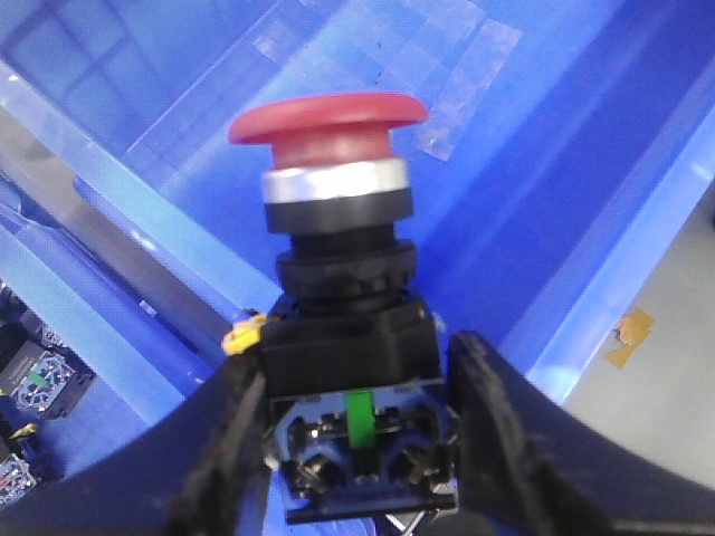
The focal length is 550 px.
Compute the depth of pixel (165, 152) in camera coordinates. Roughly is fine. Roughly 16 inches
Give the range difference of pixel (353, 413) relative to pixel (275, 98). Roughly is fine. Roughly -12 inches
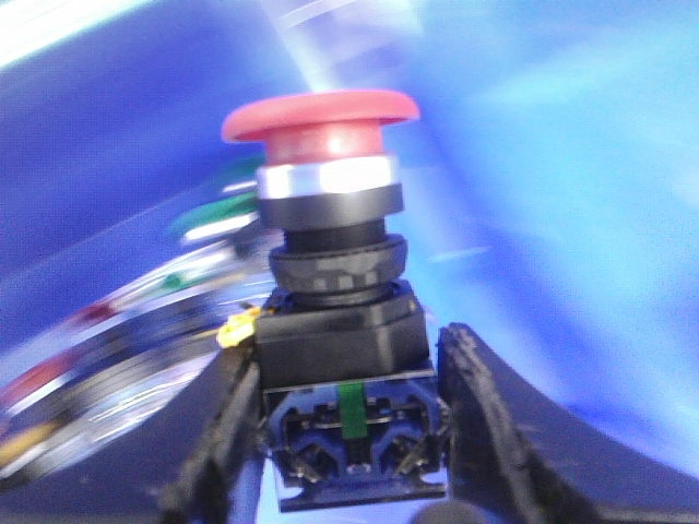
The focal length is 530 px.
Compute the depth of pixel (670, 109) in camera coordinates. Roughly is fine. Roughly 15 inches
